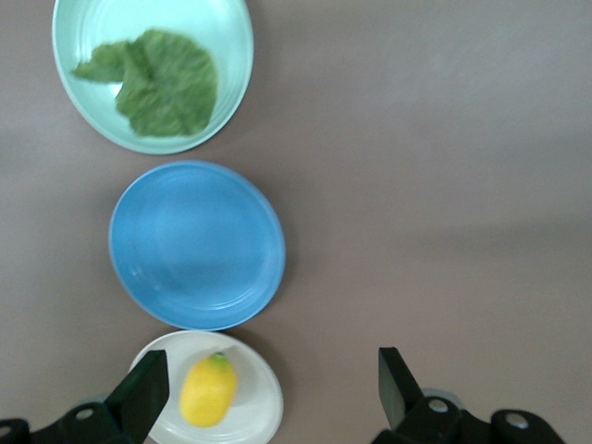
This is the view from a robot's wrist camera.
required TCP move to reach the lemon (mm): left by 86, down by 152 and forward by 214
